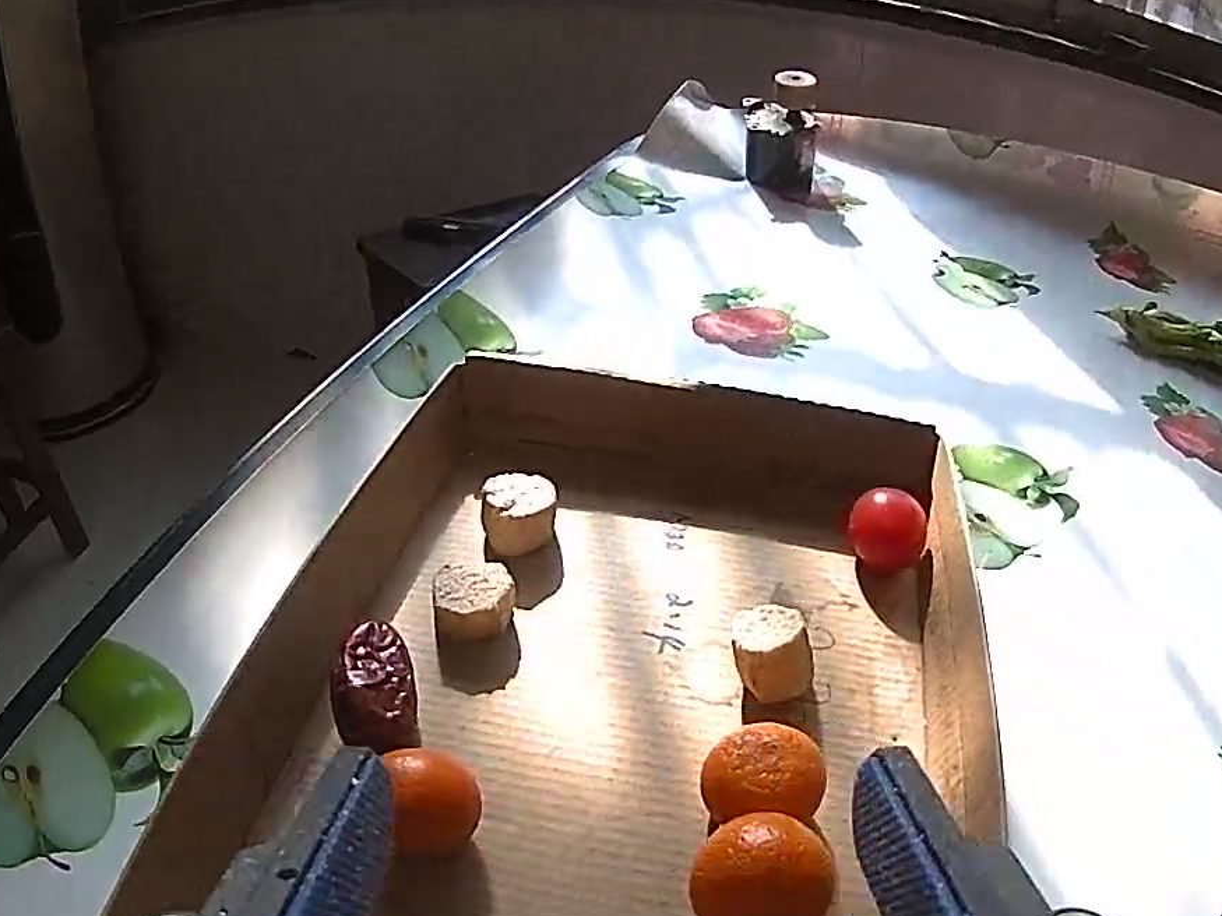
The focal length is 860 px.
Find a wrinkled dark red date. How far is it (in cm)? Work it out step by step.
Position in the image: (369, 694)
Opposite edges: (329, 689), (416, 684)
Apparent span = sqrt((416 - 329)^2 + (689 - 684)^2) = 87 px
Physical span ≈ 2.6 cm
Distance from the camera = focal length * physical span / apparent span = 860 * 2.6 / 87 = 25.7 cm
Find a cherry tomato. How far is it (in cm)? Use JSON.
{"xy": [890, 518], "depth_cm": 30.2}
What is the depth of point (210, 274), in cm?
177.8
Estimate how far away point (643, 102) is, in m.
1.305
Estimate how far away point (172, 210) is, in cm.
168.4
